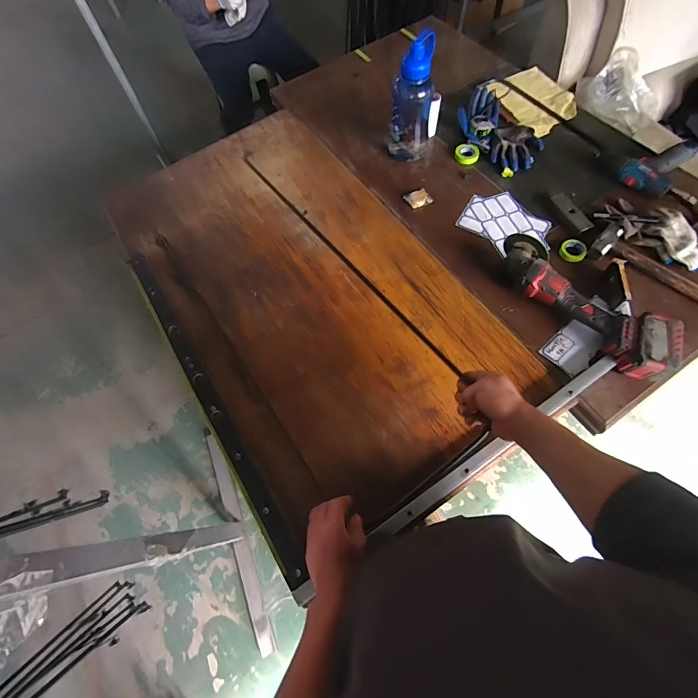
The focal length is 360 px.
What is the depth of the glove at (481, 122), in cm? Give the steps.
Edge pixels: (485, 85), (467, 141)
True size ~ 17.0 cm
Size in pixels = sqrt((485 - 467)**2 + (141 - 85)**2) = 59 px
Distance from the camera = focal length * true size / size in pixels = 360 * 17.0 / 59 = 103.7 cm
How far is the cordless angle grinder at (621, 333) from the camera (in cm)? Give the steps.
Edge pixels: (504, 257), (683, 357)
True size ~ 43.0 cm
Size in pixels = sqrt((683 - 504)**2 + (357 - 257)**2) = 205 px
Distance from the camera = focal length * true size / size in pixels = 360 * 43.0 / 205 = 75.5 cm
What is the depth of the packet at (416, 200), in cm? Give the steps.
Edge pixels: (406, 203), (429, 194)
True size ~ 6.4 cm
Size in pixels = sqrt((429 - 406)**2 + (203 - 194)**2) = 25 px
Distance from the camera = focal length * true size / size in pixels = 360 * 6.4 / 25 = 92.2 cm
